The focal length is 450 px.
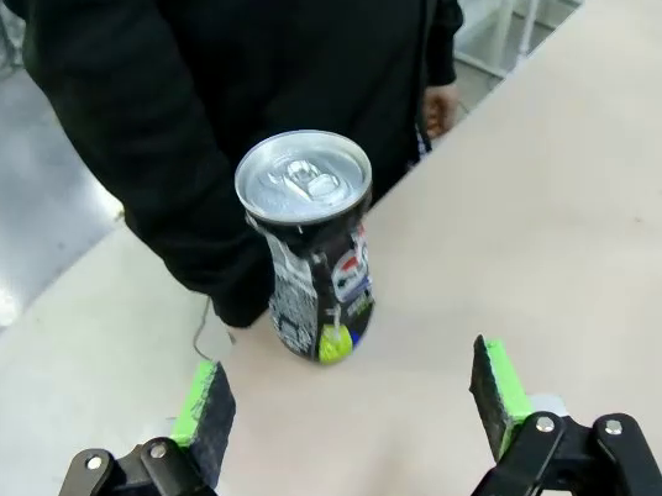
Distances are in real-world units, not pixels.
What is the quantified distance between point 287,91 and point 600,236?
25.0cm

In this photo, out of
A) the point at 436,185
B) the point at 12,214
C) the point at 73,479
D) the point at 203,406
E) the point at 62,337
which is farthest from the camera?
the point at 12,214

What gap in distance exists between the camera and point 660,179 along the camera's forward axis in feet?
1.073

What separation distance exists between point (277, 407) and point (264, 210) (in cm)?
11.5

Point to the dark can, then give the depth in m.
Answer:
[310,251], 0.168 m

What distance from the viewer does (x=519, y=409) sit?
0.331ft

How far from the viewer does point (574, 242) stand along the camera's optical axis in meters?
0.285

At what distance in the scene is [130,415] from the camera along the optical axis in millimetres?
1006

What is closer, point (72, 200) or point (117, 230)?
point (117, 230)

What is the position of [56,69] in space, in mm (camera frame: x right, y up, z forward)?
(-148, 96, 196)

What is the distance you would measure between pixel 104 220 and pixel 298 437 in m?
1.522

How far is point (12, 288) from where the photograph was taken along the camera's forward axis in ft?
4.278

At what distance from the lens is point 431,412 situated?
218 mm

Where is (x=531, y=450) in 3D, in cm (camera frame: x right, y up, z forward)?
(4.3, -4.3, 8.2)

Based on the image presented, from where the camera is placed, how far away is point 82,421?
1003mm

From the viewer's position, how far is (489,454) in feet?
0.663

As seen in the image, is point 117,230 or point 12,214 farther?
point 12,214

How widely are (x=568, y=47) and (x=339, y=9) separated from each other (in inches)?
14.47
